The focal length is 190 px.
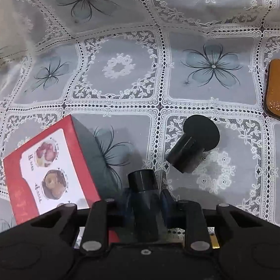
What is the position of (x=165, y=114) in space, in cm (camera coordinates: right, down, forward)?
(2.8, -2.9, 20.3)

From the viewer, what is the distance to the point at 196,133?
0.16 m

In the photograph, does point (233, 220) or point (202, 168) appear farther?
point (202, 168)

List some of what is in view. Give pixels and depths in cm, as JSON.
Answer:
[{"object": "cylinder", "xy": [145, 195], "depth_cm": 14.5}, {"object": "black tube", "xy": [142, 183], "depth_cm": 15.0}]

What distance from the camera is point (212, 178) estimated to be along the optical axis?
171mm

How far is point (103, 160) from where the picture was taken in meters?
0.20

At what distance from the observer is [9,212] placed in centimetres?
20.5

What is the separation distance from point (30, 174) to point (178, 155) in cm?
13.5

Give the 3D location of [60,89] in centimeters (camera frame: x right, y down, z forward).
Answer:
(-11.5, -7.4, 24.5)

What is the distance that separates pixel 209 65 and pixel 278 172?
0.500 feet

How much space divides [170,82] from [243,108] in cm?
9.1

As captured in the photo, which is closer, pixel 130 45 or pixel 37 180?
pixel 37 180

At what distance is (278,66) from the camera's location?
166 millimetres

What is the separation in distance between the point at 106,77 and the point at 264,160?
0.22 m

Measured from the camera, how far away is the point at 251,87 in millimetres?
189

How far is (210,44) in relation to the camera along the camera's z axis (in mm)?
193

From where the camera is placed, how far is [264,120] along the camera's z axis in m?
0.17

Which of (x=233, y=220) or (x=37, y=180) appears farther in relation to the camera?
(x=37, y=180)
